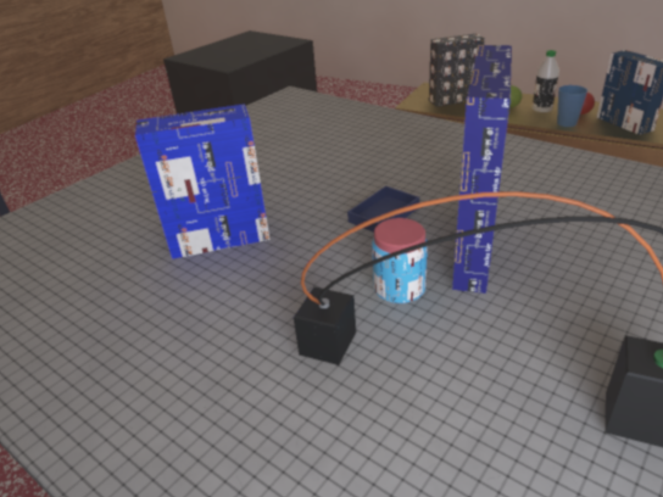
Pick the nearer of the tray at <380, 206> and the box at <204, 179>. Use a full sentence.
In this photo, of the tray at <380, 206> and the box at <204, 179>, the one closer to the camera is the box.
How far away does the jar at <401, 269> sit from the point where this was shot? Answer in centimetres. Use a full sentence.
From the viewpoint of this photo, the jar at <401, 269> is 73.5 cm away.
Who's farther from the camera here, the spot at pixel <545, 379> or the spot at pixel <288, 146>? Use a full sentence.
Comparing how far the spot at pixel <545, 379> and the spot at pixel <288, 146> are from the camera, the farther is the spot at pixel <288, 146>.
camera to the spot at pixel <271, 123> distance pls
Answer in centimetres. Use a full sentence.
The range from the camera to the spot at pixel <271, 123> is 135.3 cm.
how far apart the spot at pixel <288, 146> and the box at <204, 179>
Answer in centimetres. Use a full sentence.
The distance of the spot at pixel <288, 146> from the box at <204, 179> is about 42.4 cm.
